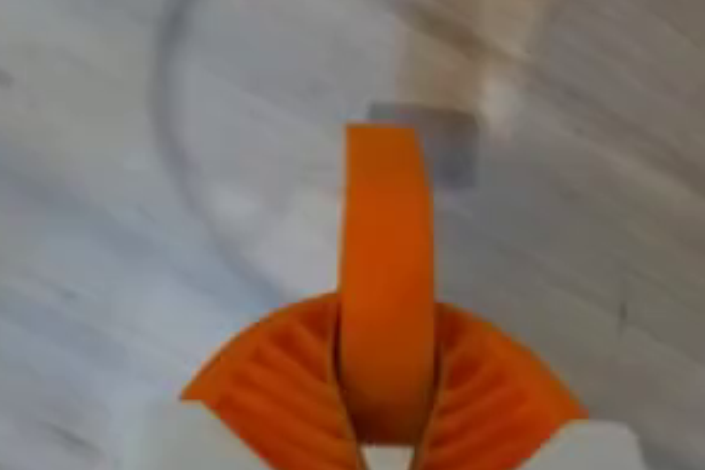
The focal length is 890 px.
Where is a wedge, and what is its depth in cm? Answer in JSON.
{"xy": [388, 262], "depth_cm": 18.3}
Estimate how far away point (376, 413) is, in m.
0.181
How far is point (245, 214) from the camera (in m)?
0.281
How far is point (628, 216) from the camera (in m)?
0.263
